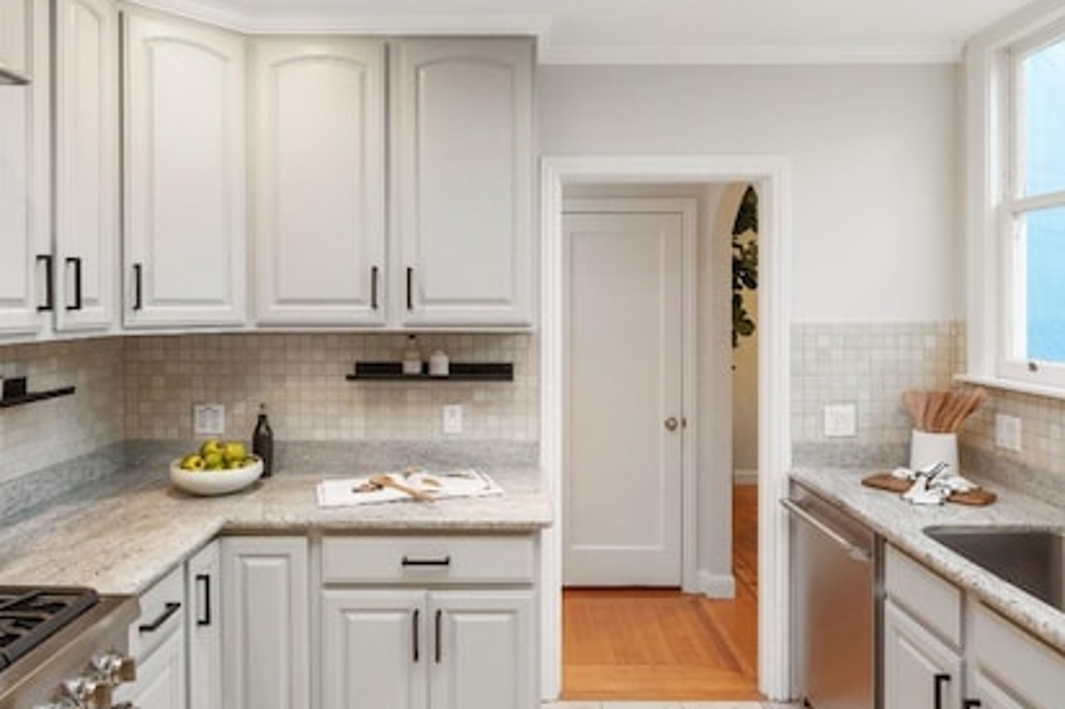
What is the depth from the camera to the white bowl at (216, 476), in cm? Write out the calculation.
Opposite edges: (169, 479), (263, 473)
True span parallel to the image plane ≈ 30.0 cm
Span in the image = √((263 − 169)² + (479 − 473)²) = 94 px
Focal length ≈ 770 px
Distance = focal length × true span ÷ span in the image = 770 × 30.0 ÷ 94 = 245.7 cm
